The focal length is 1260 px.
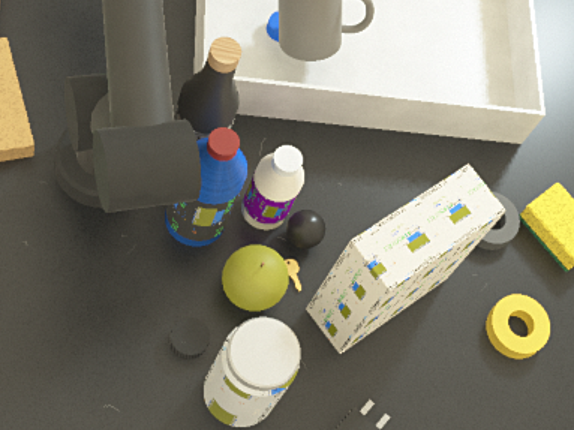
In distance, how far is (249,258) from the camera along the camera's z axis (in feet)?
4.305

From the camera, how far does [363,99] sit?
1.419m

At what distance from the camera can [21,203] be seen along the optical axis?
1.352m

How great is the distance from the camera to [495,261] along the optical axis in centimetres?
144.2

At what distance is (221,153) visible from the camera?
47.93 inches

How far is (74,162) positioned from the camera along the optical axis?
4.412 feet

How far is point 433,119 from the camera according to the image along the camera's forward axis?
57.50 inches
